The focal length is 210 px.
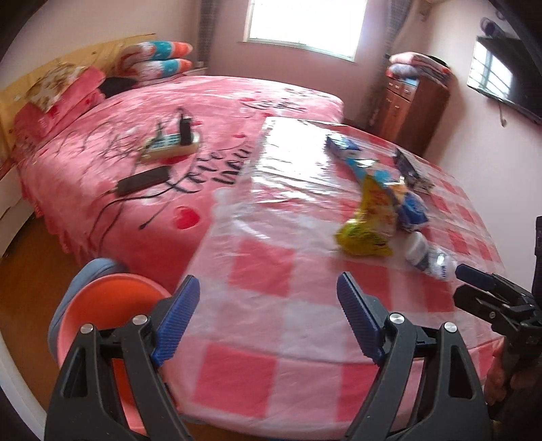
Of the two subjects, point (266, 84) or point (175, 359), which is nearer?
point (175, 359)

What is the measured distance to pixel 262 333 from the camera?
0.15 m

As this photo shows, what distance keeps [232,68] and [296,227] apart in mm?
2946

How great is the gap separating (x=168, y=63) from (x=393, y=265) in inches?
85.88

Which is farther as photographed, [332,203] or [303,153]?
[303,153]

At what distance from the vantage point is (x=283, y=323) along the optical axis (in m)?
0.16

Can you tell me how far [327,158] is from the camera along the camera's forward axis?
0.37m

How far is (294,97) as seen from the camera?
1.09 meters

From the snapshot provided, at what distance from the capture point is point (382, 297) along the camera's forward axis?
0.606 feet

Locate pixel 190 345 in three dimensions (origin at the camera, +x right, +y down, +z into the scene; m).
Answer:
(-0.062, 0.100, 0.137)

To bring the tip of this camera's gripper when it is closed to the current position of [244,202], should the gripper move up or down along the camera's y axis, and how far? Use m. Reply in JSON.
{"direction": "up", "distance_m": 0.059}

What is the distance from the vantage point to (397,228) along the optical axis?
0.854 ft

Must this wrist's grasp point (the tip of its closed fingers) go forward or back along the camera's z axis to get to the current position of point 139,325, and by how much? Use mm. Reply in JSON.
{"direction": "back", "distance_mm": 68}

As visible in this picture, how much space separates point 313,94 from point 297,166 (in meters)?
1.31

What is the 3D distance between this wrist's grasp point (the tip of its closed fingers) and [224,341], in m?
0.07

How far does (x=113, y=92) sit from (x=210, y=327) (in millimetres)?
1867

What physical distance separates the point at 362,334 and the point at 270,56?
9.588 feet

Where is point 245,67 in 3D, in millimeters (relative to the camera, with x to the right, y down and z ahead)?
(-303, -2054, 2215)

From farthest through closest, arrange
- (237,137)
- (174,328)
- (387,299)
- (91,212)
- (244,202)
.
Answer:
(237,137), (91,212), (244,202), (387,299), (174,328)

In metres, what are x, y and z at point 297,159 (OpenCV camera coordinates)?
(0.053, -0.108, 0.351)

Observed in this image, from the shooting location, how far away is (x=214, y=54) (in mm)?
2133

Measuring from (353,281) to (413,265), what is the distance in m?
0.19

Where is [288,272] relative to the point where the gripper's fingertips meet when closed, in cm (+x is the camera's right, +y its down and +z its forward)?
(2.0, 1.5, 6.7)

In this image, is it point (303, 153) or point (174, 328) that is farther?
point (303, 153)

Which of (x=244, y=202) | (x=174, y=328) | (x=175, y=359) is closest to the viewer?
(x=174, y=328)

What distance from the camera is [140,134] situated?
60.0 cm

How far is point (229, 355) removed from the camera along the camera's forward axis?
0.14 m
